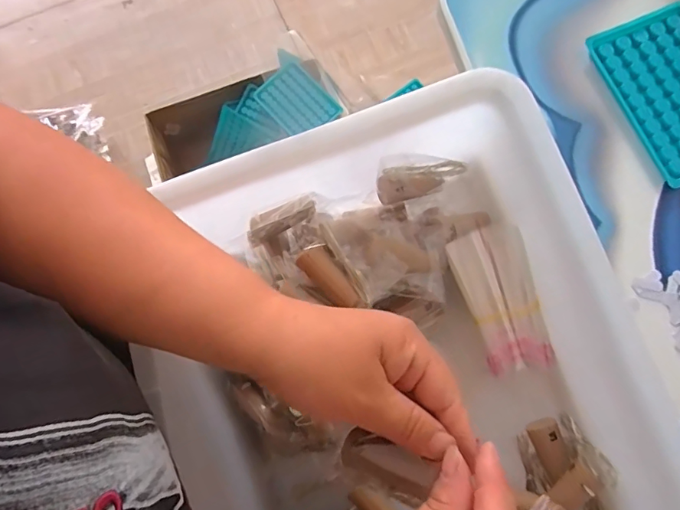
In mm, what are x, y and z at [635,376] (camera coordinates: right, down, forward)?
(205, 84, 320)

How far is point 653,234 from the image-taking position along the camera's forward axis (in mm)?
336

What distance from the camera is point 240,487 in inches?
14.12

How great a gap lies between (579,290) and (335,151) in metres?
0.204

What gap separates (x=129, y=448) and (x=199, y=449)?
0.522 feet

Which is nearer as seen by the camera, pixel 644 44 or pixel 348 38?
pixel 644 44

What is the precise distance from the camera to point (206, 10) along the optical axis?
1017mm

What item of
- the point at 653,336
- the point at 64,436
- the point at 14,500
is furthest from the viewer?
the point at 653,336

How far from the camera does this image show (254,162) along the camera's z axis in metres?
0.304

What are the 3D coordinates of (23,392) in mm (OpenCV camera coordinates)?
(-126, 54, 183)

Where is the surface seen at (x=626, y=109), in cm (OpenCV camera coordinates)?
(21.8, -11.1, 35.2)

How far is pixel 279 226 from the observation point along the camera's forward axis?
1.104ft

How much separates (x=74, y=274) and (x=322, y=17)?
87.0 centimetres

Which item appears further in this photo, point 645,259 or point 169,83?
point 169,83

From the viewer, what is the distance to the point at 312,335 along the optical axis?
22.3 centimetres

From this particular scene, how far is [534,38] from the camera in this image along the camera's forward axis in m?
0.369

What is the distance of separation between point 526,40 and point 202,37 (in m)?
0.799

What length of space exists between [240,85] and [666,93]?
634 millimetres

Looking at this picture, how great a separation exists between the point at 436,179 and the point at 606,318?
15.7cm

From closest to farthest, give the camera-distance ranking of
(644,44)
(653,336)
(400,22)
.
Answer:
(653,336) < (644,44) < (400,22)

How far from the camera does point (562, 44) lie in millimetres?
366

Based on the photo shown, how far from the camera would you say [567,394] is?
0.340 m

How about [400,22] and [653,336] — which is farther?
[400,22]
